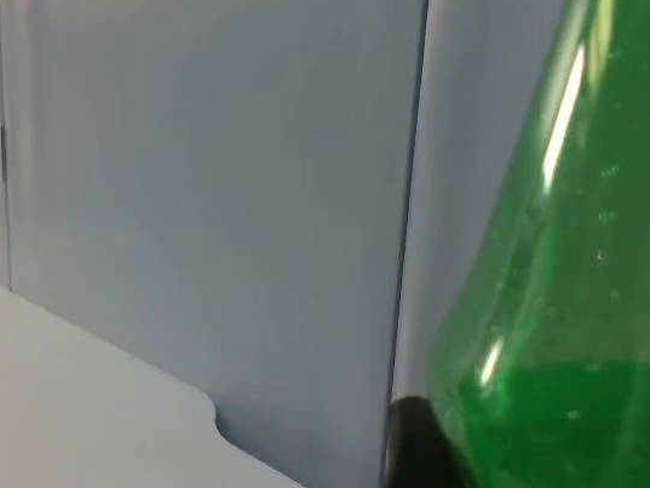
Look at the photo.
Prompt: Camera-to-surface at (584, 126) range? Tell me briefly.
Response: About 10.4 inches from the camera.

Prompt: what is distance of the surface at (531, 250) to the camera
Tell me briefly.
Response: Roughly 11.2 inches from the viewpoint.

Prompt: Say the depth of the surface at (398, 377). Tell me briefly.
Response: I'd say 14.0 inches.

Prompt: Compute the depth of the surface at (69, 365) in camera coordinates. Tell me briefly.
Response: Roughly 20.6 inches.

